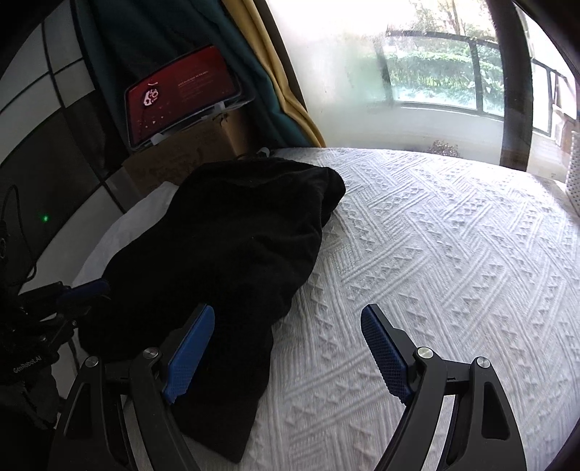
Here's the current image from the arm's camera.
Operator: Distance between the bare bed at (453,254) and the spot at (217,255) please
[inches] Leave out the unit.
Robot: 8.7
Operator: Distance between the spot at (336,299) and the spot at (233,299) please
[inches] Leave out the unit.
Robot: 3.5
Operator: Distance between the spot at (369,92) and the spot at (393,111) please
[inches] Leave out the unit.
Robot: 2.4
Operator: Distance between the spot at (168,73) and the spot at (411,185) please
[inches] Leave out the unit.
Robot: 19.6
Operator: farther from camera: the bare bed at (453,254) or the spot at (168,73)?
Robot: spot at (168,73)
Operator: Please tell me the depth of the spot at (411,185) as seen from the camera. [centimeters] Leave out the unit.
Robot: 26.9
